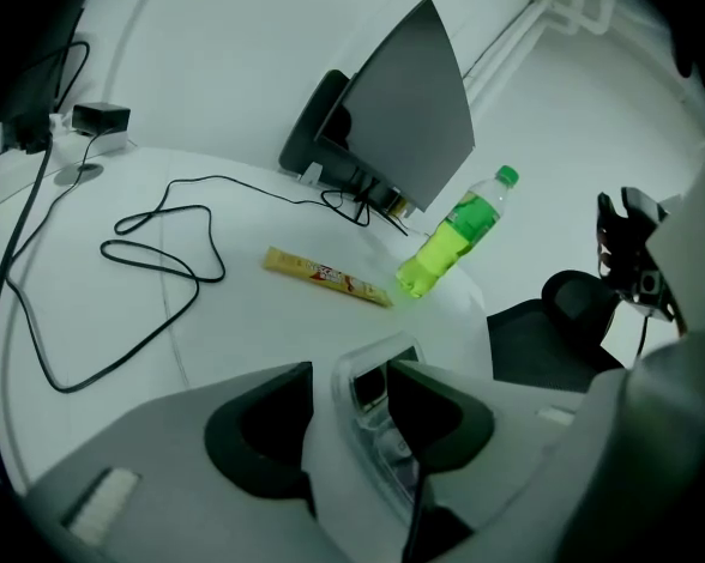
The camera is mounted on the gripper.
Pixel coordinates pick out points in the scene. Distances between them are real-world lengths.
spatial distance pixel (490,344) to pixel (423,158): 558 millimeters
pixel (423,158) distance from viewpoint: 452 millimeters
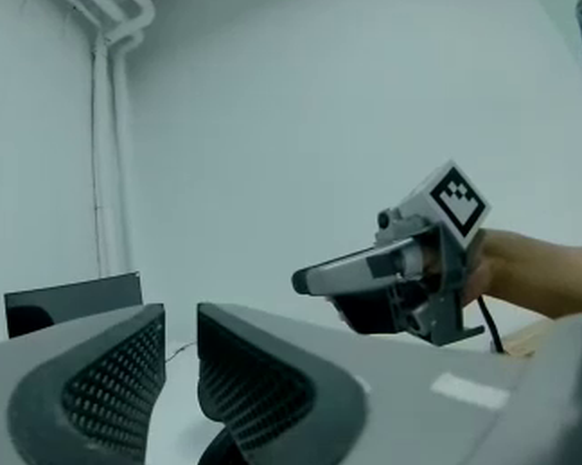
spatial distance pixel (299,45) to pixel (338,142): 644 millimeters
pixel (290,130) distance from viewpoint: 1433 millimeters
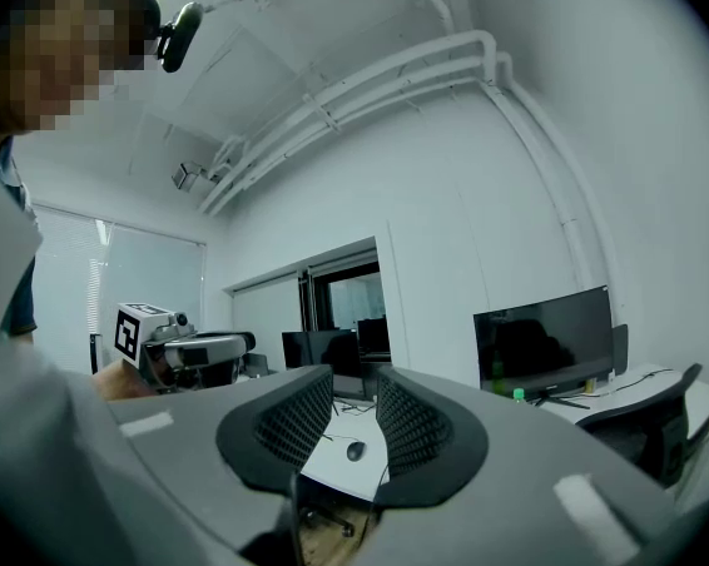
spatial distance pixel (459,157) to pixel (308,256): 1290 millimeters
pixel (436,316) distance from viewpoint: 987 millimeters
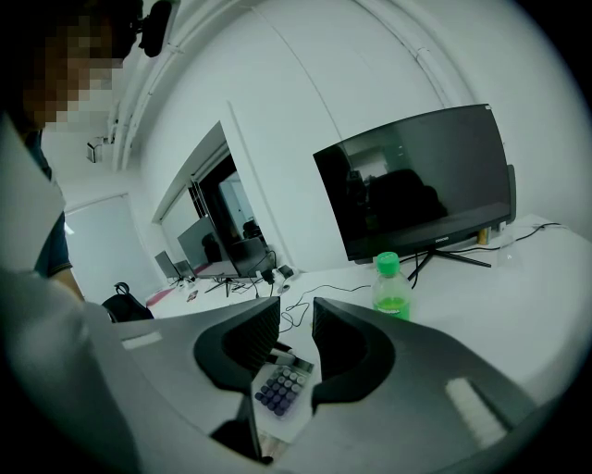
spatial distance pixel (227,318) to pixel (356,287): 493 millimeters
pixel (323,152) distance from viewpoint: 377 millimeters
